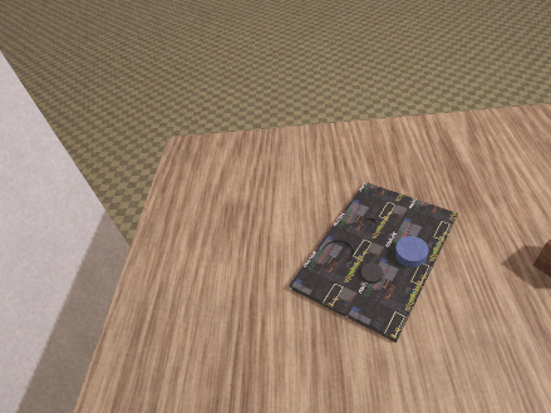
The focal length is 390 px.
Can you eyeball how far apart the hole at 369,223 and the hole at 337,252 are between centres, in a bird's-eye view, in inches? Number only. 2.4
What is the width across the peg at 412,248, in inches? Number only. 1.4
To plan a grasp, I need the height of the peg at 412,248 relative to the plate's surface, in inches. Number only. 0.5
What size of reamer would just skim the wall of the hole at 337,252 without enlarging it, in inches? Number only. 1.5
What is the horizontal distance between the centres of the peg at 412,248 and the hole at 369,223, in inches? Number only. 2.7
